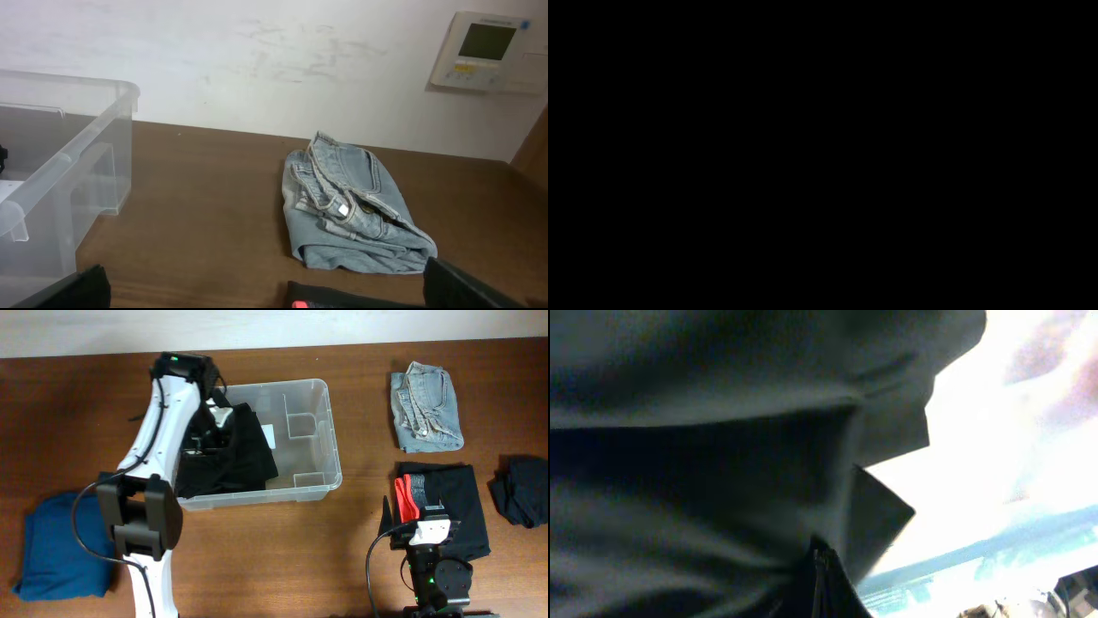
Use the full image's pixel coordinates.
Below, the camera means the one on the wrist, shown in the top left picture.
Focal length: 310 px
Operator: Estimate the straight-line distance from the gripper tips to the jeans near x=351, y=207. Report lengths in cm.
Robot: 28.6 centimeters, roughly.
